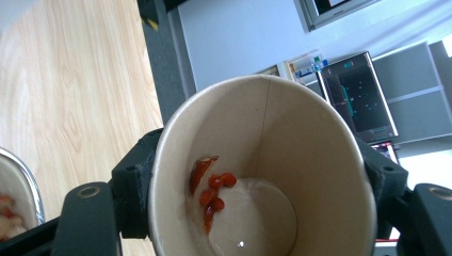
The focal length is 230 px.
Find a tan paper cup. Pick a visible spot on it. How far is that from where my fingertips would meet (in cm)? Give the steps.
Where the fingertips would meet: at (243, 145), depth ~ 11.2 cm
Tan paper cup: at (256, 121), depth ~ 10.5 cm
Forward = object depth - fingertip depth = 10.5 - 11.2 = -0.7 cm
Right of the fingertips ~ 0.5 cm
Down from the fingertips ~ -1.2 cm
Total distance = sqrt(forward**2 + right**2 + down**2) = sqrt((-0.7)**2 + 0.5**2 + (-1.2)**2) = 1.5 cm
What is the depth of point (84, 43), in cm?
38.5
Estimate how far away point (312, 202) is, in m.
0.10
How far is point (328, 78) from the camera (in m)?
1.68
